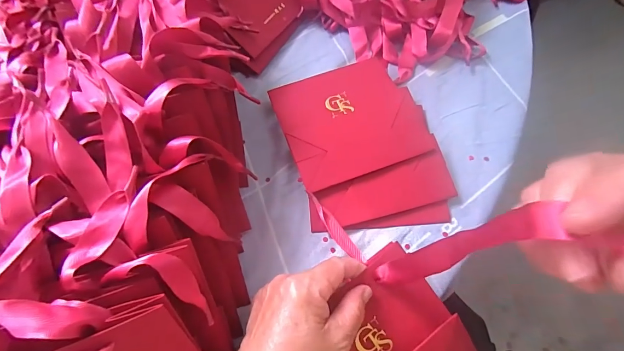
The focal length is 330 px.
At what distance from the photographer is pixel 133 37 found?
298 mm

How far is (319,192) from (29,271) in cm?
22.2

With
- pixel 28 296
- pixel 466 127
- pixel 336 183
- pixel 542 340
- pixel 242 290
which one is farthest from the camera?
pixel 542 340

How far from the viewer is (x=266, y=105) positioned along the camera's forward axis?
0.391 m

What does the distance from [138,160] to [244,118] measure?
156mm

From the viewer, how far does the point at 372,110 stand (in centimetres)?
35.6

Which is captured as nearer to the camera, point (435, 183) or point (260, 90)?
point (435, 183)

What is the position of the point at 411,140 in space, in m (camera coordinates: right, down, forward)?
(0.102, -0.036, 0.335)

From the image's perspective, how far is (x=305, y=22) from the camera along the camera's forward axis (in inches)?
17.87

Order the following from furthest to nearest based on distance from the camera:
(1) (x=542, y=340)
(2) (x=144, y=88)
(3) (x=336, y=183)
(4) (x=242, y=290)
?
(1) (x=542, y=340)
(3) (x=336, y=183)
(4) (x=242, y=290)
(2) (x=144, y=88)

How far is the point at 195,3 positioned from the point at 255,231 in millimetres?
231

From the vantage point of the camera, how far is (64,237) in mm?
214

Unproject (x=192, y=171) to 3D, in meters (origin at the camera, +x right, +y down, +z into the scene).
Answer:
(-0.091, -0.003, 0.250)

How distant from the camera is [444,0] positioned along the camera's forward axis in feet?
1.342

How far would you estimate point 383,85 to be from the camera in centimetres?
37.5

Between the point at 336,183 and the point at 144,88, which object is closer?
the point at 144,88

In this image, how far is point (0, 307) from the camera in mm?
179

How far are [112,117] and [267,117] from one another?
0.585 feet

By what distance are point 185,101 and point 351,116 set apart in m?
0.169

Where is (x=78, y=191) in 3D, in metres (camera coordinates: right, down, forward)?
(-0.164, 0.011, 0.229)

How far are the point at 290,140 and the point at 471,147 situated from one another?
20.2cm

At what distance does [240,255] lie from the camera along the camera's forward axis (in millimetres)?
316

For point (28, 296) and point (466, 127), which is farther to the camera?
point (466, 127)
